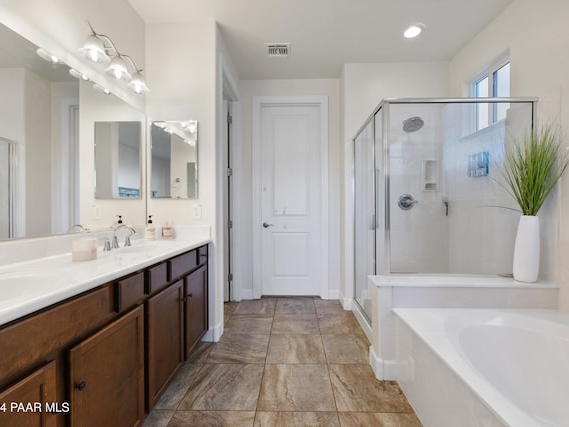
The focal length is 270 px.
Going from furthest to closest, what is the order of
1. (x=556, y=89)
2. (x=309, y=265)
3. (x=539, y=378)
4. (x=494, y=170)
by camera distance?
(x=309, y=265)
(x=494, y=170)
(x=556, y=89)
(x=539, y=378)

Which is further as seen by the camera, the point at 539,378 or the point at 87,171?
the point at 87,171

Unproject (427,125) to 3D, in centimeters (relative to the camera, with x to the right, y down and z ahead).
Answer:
(118, -72, 222)

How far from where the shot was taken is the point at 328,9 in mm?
2083

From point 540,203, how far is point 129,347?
231 cm

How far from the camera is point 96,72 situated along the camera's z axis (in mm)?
1742

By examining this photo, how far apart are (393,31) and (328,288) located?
8.58 ft

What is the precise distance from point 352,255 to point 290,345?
1144mm

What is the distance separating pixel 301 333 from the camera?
2325mm

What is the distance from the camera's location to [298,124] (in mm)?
3235

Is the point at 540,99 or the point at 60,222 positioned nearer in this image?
the point at 60,222

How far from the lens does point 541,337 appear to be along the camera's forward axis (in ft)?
4.28

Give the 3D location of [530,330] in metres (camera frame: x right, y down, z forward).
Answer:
(1.24, 0.59, 1.34)

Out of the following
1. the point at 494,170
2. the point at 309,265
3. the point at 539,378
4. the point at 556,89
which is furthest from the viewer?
the point at 309,265

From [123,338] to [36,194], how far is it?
811 mm

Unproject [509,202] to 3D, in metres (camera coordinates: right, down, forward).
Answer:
(1.59, -0.08, 1.89)

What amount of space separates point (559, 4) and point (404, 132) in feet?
3.50

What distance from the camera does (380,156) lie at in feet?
6.68

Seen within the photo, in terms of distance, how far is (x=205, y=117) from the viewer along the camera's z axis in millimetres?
2217

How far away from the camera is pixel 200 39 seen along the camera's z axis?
2.22 meters

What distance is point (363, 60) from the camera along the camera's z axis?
280 centimetres

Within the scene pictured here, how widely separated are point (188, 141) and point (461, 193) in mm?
2246

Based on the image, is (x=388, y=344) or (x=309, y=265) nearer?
(x=388, y=344)
